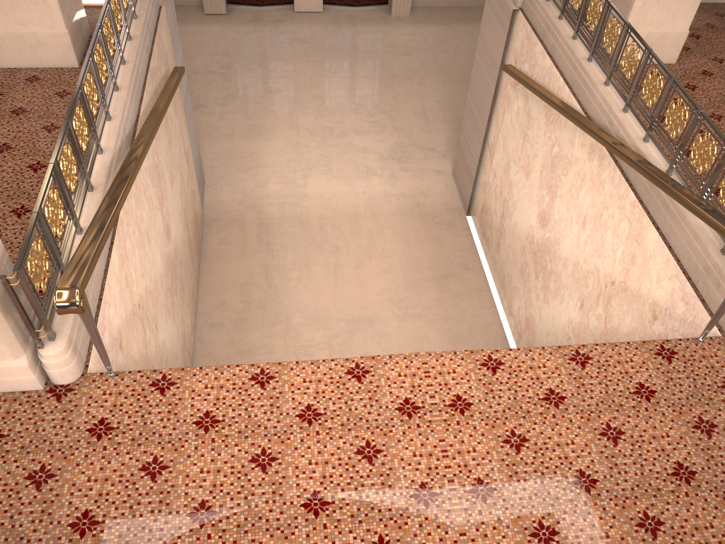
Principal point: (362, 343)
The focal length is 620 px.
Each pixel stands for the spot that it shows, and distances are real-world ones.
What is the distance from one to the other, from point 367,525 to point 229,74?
424 inches

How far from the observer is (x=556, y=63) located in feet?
20.8

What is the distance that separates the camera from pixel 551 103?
233 inches

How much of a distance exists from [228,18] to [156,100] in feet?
27.6

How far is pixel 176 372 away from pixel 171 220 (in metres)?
3.38

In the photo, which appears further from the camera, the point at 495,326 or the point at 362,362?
the point at 495,326

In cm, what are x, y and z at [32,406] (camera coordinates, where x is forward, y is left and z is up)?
(347, 184, -35)

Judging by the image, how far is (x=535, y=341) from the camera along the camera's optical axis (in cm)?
719

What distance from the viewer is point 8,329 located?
10.6 feet

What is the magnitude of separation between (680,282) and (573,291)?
172 centimetres

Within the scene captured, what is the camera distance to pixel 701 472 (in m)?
3.42

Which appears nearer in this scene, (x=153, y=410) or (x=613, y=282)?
(x=153, y=410)

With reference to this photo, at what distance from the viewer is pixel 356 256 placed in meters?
8.73

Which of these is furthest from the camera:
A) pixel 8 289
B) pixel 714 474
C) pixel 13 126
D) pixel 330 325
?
pixel 330 325

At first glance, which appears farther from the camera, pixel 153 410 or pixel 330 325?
pixel 330 325

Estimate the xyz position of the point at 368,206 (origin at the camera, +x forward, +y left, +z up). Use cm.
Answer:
(945, -9, 208)

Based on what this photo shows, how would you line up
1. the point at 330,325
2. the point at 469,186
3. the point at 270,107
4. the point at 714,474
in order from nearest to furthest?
1. the point at 714,474
2. the point at 330,325
3. the point at 469,186
4. the point at 270,107

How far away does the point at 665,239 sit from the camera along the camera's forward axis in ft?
15.3

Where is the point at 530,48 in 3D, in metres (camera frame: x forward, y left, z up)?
(6.87, -1.85, 3.25)

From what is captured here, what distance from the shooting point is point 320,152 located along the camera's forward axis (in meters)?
10.3

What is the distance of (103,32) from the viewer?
4.82 metres

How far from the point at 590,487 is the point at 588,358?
0.91 metres

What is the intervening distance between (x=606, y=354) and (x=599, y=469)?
2.76 feet
